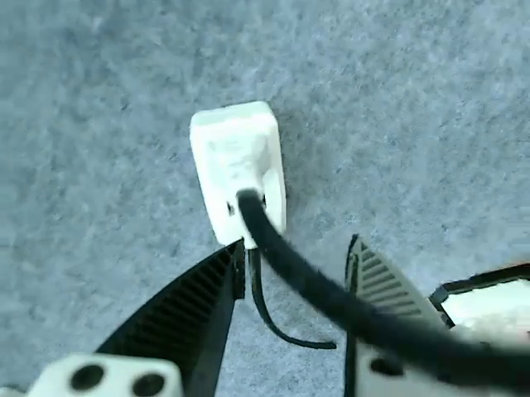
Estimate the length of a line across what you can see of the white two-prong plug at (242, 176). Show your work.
True size ≈ 2.9 cm
Endpoints: (201, 183), (282, 170)
Size in pixels = √((282 − 201)² + (183 − 170)²) = 82 px
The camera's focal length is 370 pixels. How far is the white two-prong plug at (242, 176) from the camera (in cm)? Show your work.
Distance from the camera = focal length × true size ÷ size in pixels = 370 × 2.9 ÷ 82 = 13.1 cm
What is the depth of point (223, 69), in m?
0.128
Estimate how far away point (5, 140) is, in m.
0.129
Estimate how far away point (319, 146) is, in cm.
15.2
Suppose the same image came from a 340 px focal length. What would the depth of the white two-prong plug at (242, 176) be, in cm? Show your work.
Distance from the camera = focal length × true size ÷ size in pixels = 340 × 2.9 ÷ 82 = 12.0 cm
